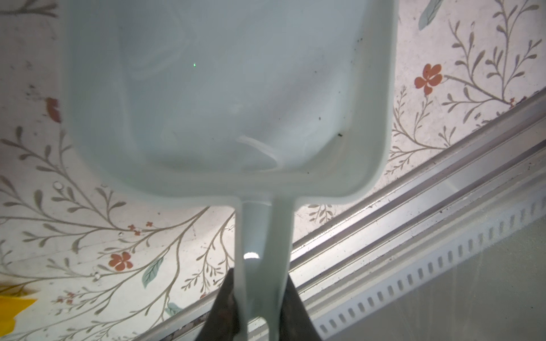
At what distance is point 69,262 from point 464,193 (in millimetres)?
314

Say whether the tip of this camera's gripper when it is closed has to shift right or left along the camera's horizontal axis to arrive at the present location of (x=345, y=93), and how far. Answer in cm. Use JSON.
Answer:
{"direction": "right", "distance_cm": 5.1}

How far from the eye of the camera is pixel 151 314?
157 mm

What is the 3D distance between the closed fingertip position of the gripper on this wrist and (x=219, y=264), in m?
0.066

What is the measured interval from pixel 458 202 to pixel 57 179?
30.2cm

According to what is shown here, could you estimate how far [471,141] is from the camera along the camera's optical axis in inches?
5.85

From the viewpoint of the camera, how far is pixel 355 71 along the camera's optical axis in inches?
4.17

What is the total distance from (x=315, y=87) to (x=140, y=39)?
9.1 cm

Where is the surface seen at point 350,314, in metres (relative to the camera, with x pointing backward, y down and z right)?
(-0.200, 0.142, 0.098)

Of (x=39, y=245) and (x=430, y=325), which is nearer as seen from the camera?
(x=39, y=245)

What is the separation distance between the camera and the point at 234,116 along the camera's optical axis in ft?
0.350

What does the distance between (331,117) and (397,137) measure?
0.213 feet

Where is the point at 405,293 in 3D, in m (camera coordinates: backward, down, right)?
(-0.203, 0.123, 0.159)

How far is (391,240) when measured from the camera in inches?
6.87

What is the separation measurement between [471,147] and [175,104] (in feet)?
0.710

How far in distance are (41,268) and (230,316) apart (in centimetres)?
14.8

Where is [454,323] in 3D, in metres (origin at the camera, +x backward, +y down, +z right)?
(-0.242, 0.181, 0.250)

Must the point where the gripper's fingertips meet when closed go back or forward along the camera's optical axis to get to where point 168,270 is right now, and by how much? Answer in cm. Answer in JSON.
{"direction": "forward", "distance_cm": 5.1}

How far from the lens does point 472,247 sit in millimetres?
193

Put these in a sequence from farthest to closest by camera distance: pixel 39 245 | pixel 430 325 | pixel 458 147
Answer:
pixel 430 325
pixel 458 147
pixel 39 245

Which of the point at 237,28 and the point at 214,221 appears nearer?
the point at 237,28

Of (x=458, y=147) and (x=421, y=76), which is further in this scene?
(x=458, y=147)

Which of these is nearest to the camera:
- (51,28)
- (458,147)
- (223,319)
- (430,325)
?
(223,319)

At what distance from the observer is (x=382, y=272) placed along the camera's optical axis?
0.184 meters

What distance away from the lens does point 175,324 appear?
0.544 ft

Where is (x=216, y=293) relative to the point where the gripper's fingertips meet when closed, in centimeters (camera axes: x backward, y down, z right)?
(-6.7, 4.7, -3.3)

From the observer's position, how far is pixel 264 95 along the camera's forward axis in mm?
107
